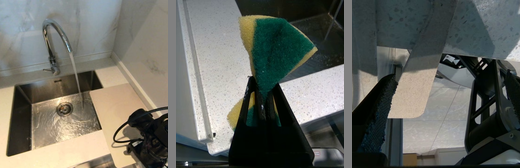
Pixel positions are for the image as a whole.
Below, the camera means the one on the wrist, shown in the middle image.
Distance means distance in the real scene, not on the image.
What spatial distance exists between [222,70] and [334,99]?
0.871 feet

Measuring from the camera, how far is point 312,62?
2.156ft

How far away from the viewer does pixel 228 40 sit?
0.412 metres

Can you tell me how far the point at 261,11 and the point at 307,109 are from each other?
0.487 m

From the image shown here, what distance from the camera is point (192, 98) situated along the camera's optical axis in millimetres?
280

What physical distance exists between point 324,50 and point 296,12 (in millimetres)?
218

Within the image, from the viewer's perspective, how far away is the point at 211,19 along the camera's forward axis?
0.444 m

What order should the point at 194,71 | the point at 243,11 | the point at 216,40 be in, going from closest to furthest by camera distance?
the point at 194,71 → the point at 216,40 → the point at 243,11

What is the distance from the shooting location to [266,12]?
656 millimetres

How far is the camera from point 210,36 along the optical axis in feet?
1.354

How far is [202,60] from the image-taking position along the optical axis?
374mm

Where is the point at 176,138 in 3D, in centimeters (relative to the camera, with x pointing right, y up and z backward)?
(-10.9, -7.1, -18.8)

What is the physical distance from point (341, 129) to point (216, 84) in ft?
3.068

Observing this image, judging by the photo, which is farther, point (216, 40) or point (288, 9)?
point (288, 9)

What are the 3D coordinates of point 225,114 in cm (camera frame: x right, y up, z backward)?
(-7.5, -6.5, -31.7)

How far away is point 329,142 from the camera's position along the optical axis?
3.424 ft

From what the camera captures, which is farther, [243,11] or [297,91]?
[243,11]
